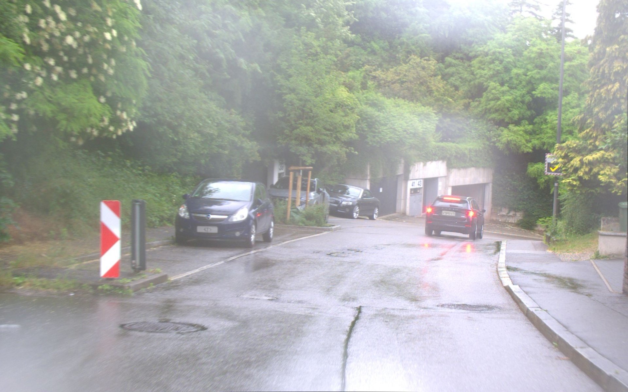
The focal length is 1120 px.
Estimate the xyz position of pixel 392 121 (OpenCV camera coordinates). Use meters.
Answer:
(4.00, -3.47, 55.26)

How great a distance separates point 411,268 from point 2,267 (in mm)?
8842

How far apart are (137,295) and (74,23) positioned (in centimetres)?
595

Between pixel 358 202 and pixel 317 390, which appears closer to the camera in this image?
pixel 317 390

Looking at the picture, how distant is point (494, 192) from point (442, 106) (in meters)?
12.2

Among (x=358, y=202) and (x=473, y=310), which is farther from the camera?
(x=358, y=202)

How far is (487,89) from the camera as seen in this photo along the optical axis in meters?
72.4

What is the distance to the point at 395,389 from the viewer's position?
27.6 feet

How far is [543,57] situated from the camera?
69148 millimetres

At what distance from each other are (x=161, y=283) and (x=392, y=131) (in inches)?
1605

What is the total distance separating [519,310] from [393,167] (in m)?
43.5

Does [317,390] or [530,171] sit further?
[530,171]

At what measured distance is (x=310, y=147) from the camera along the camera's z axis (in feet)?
114

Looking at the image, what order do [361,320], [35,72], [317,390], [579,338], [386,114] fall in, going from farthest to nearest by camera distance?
[386,114]
[35,72]
[361,320]
[579,338]
[317,390]

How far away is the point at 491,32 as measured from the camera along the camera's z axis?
7341cm

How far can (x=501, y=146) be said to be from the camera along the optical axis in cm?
6872

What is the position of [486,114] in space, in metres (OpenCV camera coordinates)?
(10.97, -4.84, 70.27)

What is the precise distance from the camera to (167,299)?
14.5 m

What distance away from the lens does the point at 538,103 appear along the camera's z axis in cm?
6943

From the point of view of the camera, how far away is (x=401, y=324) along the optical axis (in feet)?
40.4

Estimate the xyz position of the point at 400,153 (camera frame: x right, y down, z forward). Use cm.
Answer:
(459, -200, 5813)

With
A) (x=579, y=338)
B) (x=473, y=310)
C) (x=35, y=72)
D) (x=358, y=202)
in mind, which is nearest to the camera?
(x=579, y=338)

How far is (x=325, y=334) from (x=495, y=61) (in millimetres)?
61783
